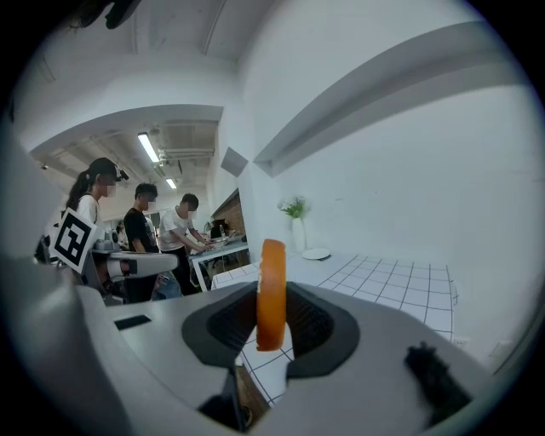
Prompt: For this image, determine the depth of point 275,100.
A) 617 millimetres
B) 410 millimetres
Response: A

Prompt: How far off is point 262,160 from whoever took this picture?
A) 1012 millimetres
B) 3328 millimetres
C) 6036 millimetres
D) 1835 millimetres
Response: A

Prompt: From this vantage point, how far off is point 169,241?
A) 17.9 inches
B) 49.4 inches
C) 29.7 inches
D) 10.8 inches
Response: B

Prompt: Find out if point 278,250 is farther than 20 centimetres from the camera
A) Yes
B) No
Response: B

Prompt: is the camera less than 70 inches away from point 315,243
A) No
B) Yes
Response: B

